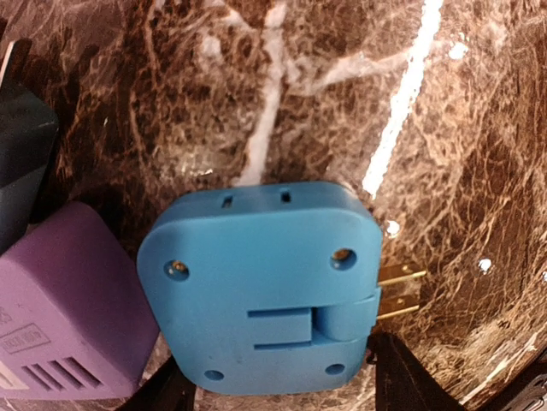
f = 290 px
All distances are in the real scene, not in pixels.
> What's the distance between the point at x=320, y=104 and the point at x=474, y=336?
11.5 cm
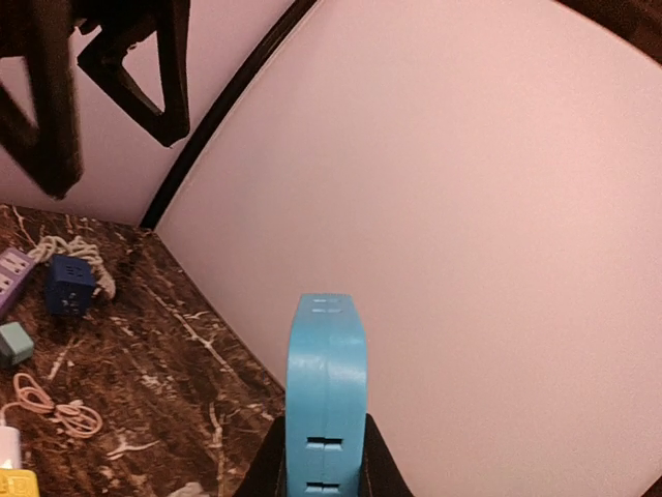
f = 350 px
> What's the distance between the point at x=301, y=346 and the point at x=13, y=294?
45.6 cm
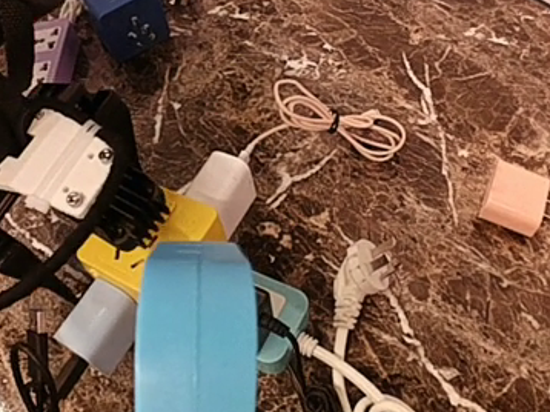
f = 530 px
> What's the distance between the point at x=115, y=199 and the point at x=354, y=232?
18.6 cm
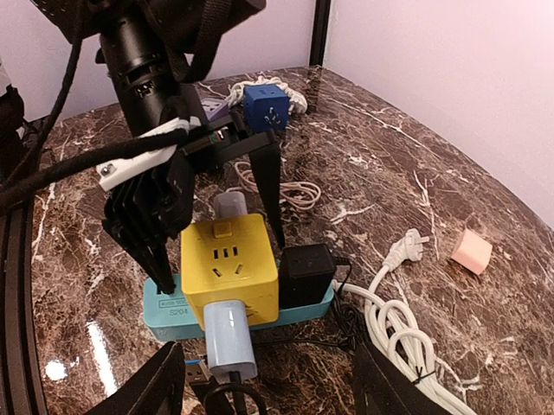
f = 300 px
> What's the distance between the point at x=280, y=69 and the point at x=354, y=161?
40.9 cm
